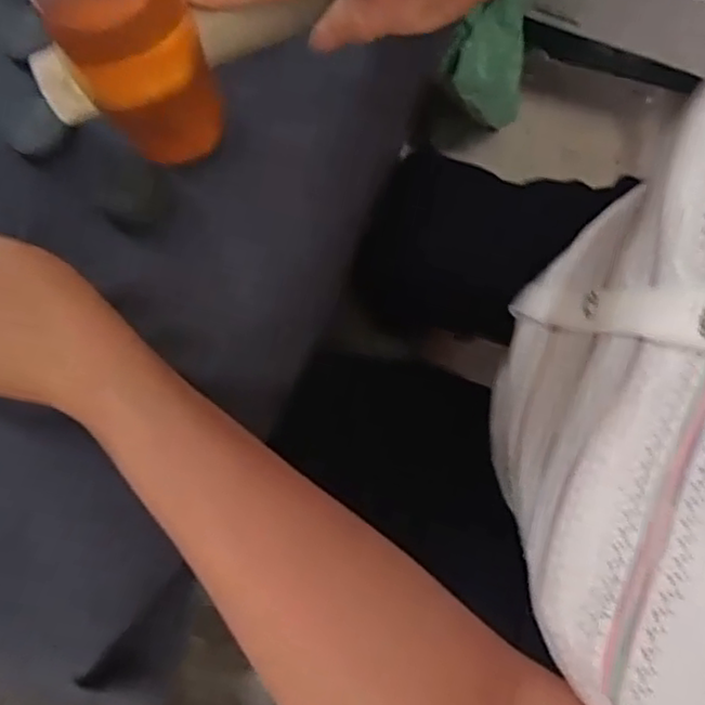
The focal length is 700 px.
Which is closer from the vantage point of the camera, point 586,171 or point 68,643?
point 68,643

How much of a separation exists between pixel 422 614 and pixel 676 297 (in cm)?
15.9

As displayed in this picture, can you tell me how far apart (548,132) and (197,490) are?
784 millimetres

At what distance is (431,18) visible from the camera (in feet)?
0.898

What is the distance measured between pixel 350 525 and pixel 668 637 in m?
0.143

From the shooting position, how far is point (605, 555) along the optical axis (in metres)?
0.227

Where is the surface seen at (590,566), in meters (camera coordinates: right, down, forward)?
(0.076, 0.067, 0.230)

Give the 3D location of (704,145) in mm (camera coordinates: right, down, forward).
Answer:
(126, -74, 241)

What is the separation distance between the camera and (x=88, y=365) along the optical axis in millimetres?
276

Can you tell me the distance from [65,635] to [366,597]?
0.427 ft

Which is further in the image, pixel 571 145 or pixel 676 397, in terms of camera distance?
pixel 571 145

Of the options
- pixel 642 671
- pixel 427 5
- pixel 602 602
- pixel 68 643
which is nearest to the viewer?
pixel 642 671

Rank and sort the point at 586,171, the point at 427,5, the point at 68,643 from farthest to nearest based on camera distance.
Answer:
the point at 586,171
the point at 68,643
the point at 427,5

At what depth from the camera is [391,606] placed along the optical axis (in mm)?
293

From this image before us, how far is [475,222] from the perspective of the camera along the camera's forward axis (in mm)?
480

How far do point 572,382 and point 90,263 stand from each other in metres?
0.231

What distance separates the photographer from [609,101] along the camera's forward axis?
89.9 centimetres

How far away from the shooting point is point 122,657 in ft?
1.078

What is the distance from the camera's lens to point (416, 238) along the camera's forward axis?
48.4cm

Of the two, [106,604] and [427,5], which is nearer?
[427,5]

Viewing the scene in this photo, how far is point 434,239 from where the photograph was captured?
48.5 centimetres

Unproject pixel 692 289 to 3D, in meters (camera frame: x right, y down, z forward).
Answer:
(0.115, -0.022, 0.234)

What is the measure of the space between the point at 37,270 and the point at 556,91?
2.648 ft
